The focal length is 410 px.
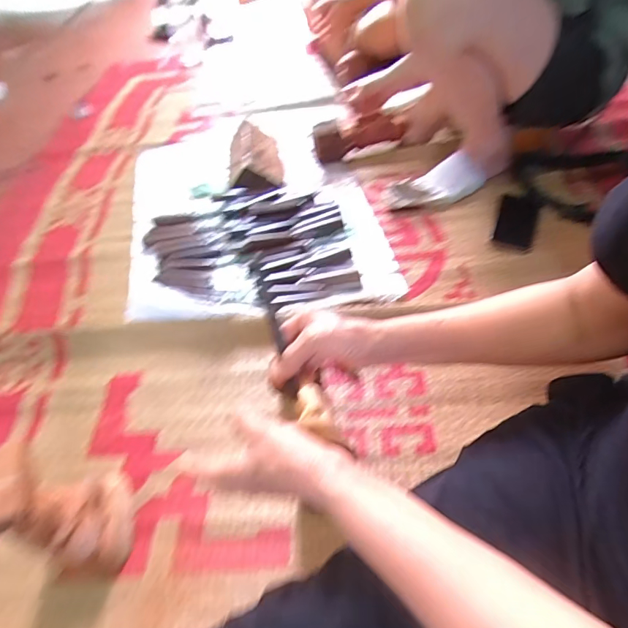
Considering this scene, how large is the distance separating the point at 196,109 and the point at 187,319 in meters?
0.714

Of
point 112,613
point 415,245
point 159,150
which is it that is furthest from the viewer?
point 159,150

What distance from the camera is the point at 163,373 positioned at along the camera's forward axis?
2.109ft

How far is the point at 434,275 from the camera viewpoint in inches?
28.36

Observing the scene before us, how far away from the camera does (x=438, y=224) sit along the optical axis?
2.608 feet

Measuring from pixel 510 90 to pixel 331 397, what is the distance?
55.2 cm

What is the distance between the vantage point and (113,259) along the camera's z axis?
2.707 feet

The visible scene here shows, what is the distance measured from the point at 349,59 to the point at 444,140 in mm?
373

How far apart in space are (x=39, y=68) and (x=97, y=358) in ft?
3.520

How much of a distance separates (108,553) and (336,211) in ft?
2.196

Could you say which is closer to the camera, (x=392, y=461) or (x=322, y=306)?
(x=392, y=461)

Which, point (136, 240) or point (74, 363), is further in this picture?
point (136, 240)

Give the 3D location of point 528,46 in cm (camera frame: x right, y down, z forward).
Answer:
(31.3, -38.8, 61.2)

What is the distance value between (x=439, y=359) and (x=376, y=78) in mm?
713

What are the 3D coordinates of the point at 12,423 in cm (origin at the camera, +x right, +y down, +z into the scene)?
(-45.4, 16.7, 61.8)

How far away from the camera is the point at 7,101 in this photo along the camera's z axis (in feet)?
4.056

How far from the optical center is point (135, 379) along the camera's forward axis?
2.096ft

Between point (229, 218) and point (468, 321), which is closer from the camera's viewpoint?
point (468, 321)

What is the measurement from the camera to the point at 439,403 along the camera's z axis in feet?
1.864

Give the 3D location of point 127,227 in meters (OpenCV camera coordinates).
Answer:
(-0.391, -0.179, 0.881)

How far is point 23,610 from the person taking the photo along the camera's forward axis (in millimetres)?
455

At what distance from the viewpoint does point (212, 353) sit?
2.153 ft

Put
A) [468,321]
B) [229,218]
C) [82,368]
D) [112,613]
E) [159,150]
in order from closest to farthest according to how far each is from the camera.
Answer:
[468,321]
[112,613]
[82,368]
[229,218]
[159,150]
